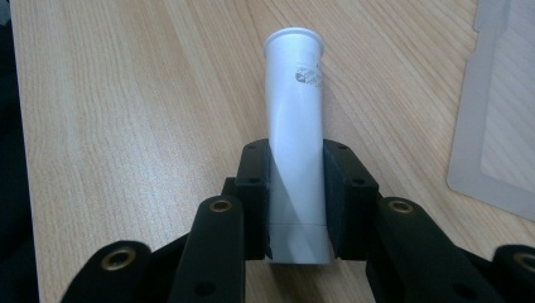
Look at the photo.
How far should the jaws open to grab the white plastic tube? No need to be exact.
roughly 2 centimeters

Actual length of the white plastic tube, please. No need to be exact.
roughly 8 centimeters

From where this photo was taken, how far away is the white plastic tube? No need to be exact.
roughly 9 centimeters

